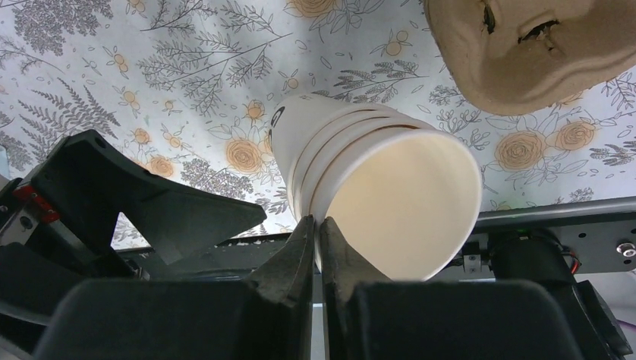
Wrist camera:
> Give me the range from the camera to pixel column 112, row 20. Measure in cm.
Estimated at 29cm.
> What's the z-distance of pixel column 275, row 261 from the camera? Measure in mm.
It's about 93mm away.
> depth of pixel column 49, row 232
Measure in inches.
6in.
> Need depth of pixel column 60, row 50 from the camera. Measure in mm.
I'd say 317mm.
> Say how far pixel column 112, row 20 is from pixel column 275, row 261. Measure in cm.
Roughly 31cm.
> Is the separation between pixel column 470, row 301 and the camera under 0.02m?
No.
